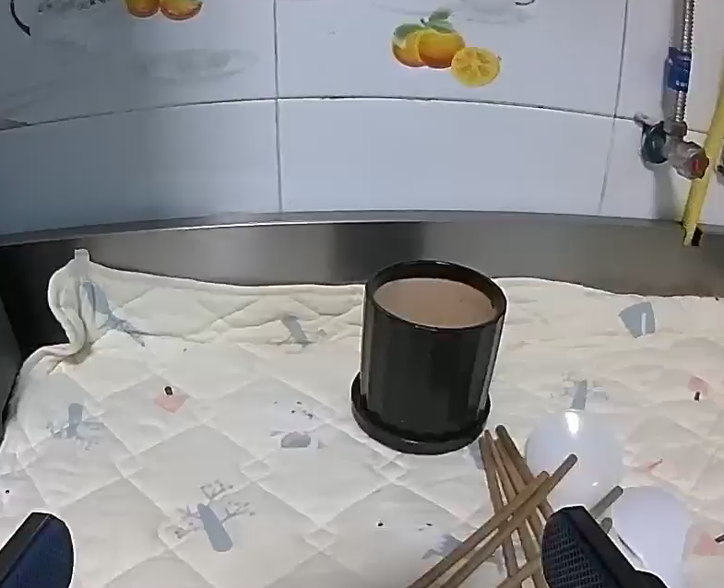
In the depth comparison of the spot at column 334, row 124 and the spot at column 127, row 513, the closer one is the spot at column 127, row 513.
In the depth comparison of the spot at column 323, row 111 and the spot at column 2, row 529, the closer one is the spot at column 2, row 529.
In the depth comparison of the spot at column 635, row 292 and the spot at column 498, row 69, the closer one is the spot at column 498, row 69.
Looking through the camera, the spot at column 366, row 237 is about 51.9 centimetres away.
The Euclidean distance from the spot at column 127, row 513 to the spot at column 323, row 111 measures 36.4 centimetres.
